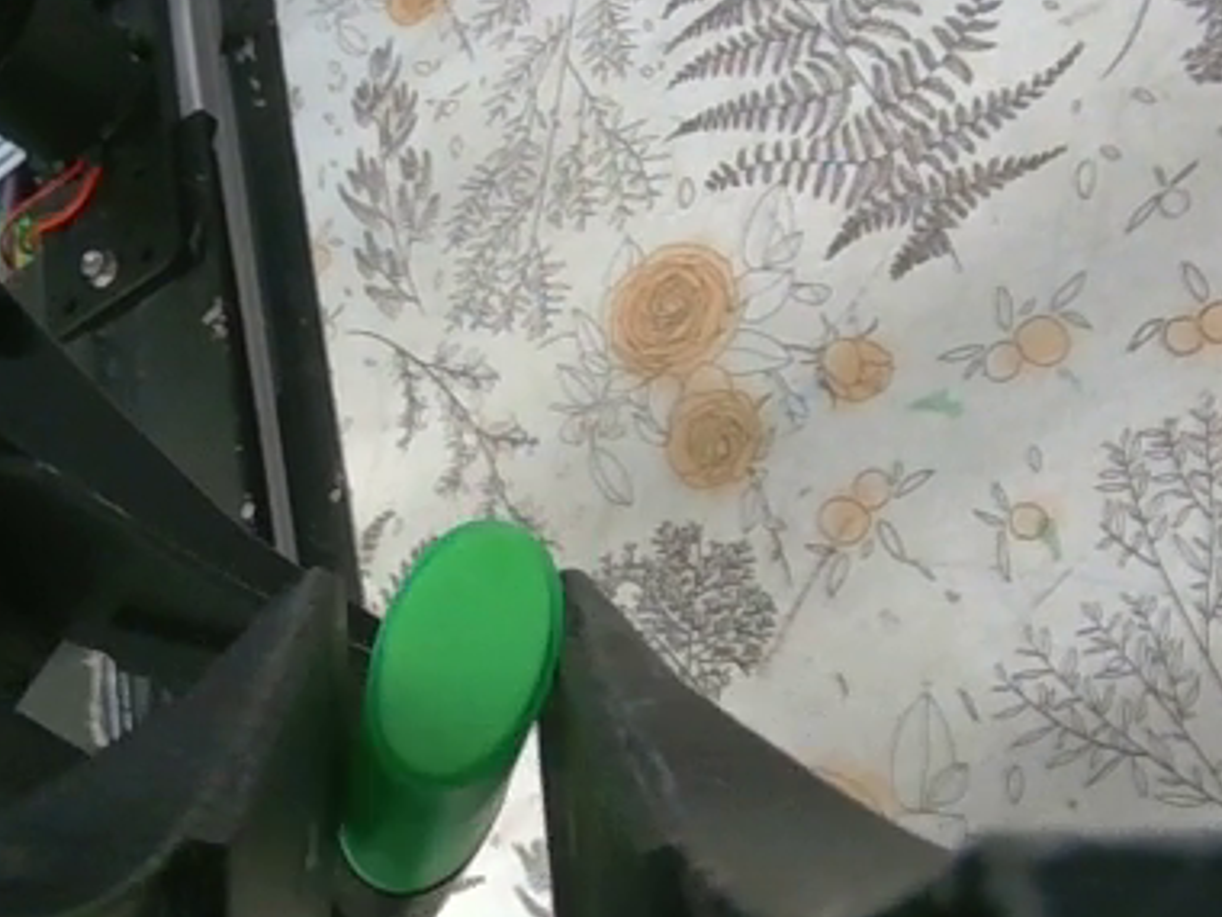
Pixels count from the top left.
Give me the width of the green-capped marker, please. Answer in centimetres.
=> 1.4 cm
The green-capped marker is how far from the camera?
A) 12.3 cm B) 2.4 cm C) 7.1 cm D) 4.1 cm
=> A)
